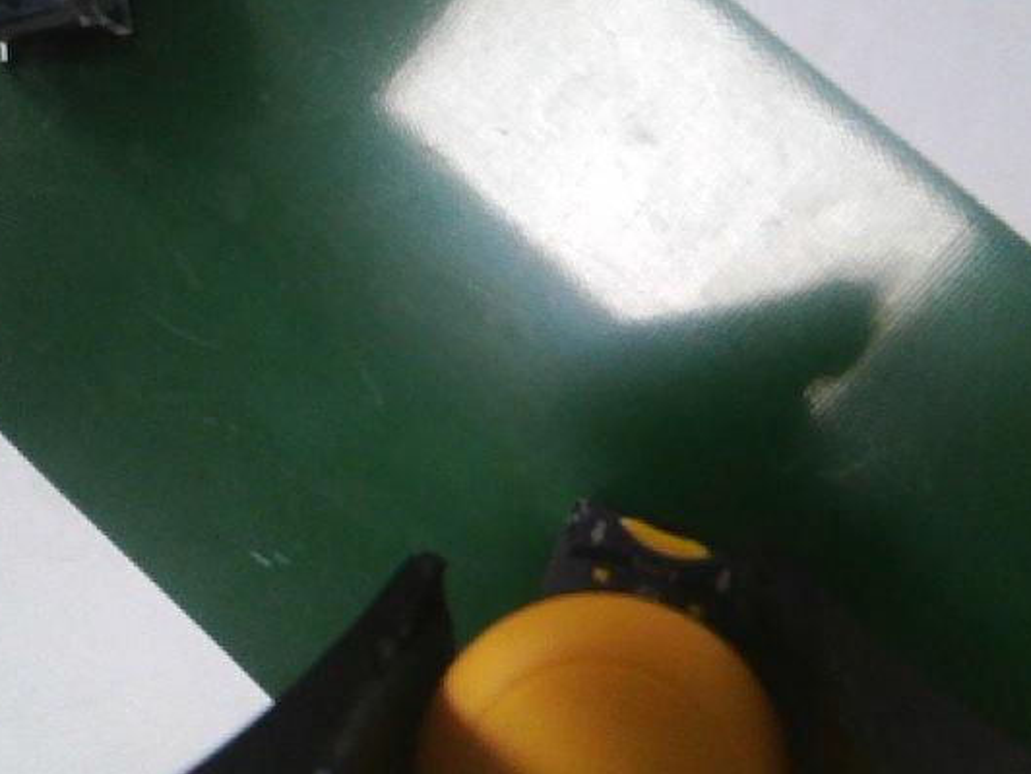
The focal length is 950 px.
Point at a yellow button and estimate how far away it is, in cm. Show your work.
Pixel: (597, 724)
Edge pixels: (427, 721), (776, 721)
Apparent size = 776 − 427 = 349 px
Actual size ≈ 3.3 cm
Depth = focal length × actual size ÷ apparent size = 950 × 3.3 ÷ 349 = 9.0 cm
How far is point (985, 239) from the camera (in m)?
0.16
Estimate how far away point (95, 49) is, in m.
0.18
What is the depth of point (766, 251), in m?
0.17
